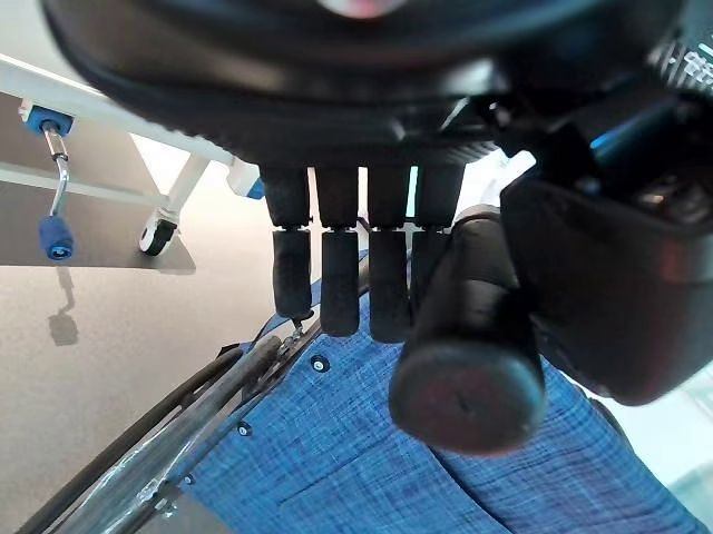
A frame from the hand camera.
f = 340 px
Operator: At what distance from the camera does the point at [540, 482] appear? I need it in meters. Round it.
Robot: 0.19 meters
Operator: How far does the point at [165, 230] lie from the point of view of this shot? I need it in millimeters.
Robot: 802 millimeters
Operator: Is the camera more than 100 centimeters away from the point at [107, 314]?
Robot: No
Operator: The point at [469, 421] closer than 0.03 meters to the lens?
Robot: No
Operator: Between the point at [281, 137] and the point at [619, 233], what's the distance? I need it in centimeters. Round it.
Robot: 7 centimeters
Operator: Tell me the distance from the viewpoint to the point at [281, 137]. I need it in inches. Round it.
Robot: 3 inches
